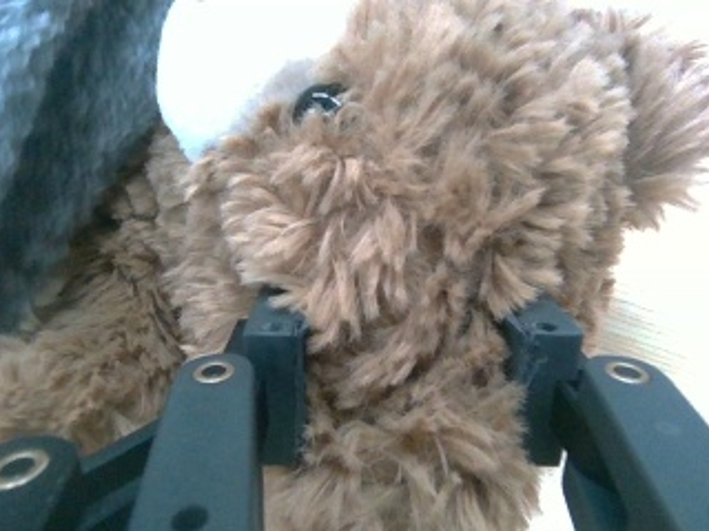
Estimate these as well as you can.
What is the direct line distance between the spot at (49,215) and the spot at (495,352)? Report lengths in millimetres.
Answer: The distance is about 113 millimetres.
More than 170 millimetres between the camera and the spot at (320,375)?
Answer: No
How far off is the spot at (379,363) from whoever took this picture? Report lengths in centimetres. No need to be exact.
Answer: 8 centimetres or so.
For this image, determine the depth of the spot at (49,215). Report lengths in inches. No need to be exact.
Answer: Depth: 5 inches.
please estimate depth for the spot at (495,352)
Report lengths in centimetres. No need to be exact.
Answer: Close to 8 centimetres.
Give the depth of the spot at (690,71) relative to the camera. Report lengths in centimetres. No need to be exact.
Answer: I'd estimate 9 centimetres.
